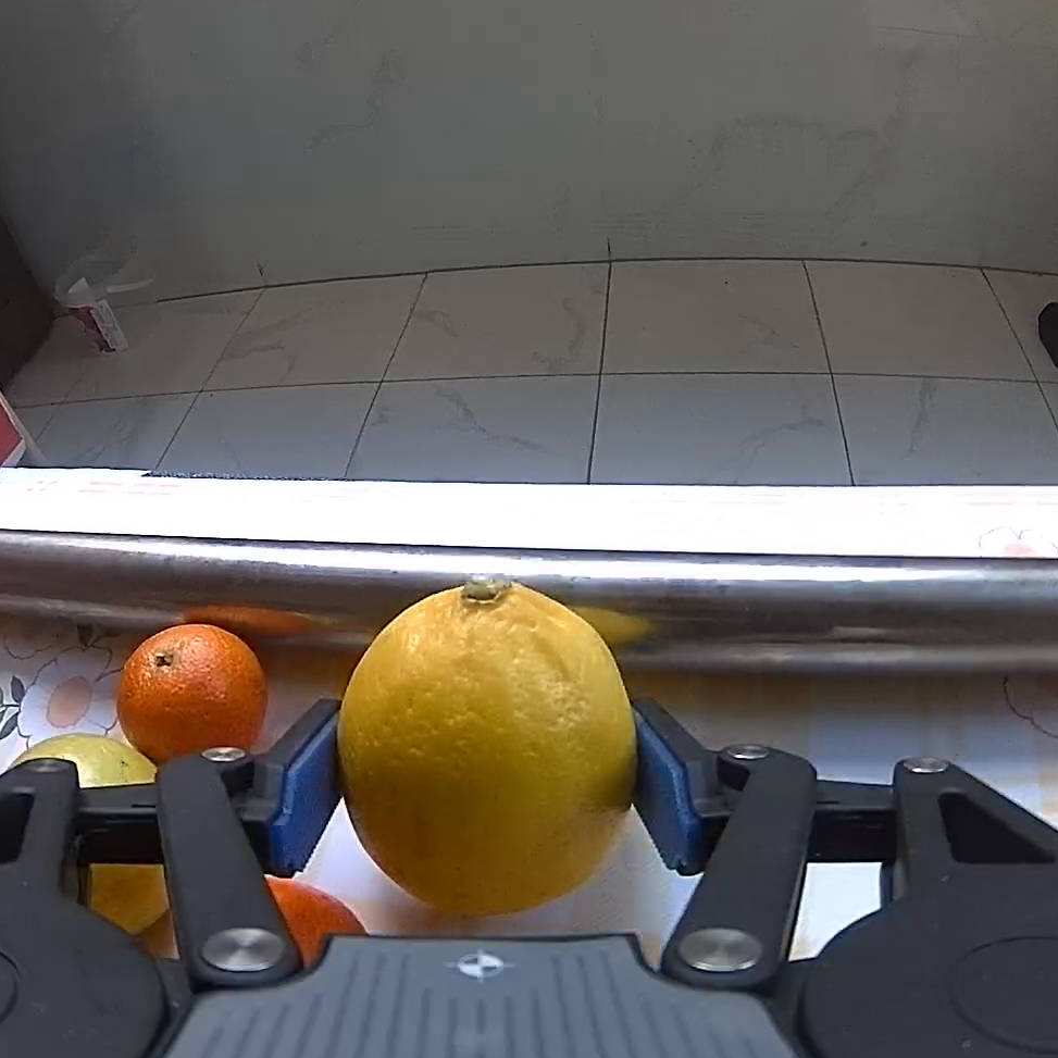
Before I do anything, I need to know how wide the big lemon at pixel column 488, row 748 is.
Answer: I'd put it at 0.045 m.
